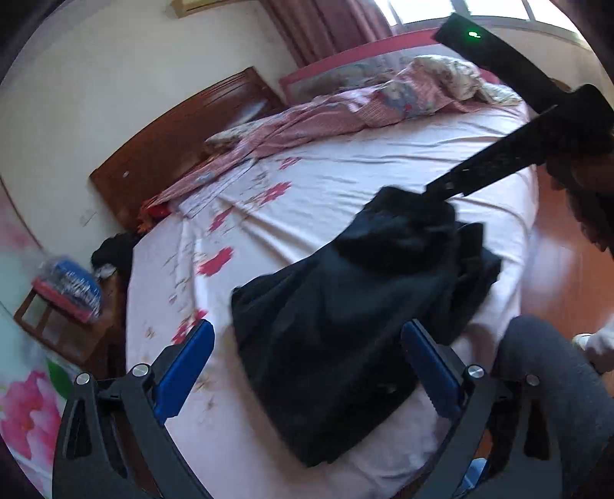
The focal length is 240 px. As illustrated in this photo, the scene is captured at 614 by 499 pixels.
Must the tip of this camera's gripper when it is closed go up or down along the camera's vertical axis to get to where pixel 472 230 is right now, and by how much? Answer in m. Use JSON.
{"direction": "up", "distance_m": 0.065}

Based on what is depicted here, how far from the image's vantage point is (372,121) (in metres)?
0.745

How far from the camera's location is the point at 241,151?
1171 mm

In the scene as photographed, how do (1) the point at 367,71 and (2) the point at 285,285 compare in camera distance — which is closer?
(2) the point at 285,285

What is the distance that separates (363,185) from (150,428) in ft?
1.843

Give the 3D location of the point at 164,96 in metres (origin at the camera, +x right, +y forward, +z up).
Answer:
(-1.217, 1.397, 1.389)

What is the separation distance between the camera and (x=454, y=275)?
0.216m

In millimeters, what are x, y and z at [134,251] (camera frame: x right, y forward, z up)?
(-1004, 1114, 34)

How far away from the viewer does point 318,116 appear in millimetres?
901

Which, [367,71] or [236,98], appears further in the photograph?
[236,98]

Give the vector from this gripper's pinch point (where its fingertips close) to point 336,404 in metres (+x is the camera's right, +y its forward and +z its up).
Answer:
(0.028, 0.060, -0.103)

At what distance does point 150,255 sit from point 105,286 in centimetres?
66.6

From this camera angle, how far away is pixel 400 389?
0.203 meters

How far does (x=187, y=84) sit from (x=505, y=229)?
236.3cm

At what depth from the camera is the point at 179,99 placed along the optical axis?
1.484 meters

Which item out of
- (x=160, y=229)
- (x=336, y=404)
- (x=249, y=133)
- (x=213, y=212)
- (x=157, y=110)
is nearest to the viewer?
(x=336, y=404)

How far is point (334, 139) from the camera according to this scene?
2.803 ft

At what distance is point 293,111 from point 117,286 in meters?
1.355

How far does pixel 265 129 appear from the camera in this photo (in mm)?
1109

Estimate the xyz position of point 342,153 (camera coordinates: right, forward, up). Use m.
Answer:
(0.119, 0.713, 0.340)

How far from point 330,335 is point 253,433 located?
0.554ft

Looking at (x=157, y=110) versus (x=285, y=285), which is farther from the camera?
(x=157, y=110)

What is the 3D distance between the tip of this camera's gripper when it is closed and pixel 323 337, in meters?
0.120

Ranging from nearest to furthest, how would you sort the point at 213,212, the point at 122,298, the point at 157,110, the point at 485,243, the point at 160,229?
the point at 485,243 < the point at 213,212 < the point at 122,298 < the point at 160,229 < the point at 157,110

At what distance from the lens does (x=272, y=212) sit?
2.015ft

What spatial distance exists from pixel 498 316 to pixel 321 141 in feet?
2.985

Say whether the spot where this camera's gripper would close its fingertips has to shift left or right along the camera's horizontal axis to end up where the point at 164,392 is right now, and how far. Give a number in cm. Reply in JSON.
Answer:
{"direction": "left", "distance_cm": 4.8}
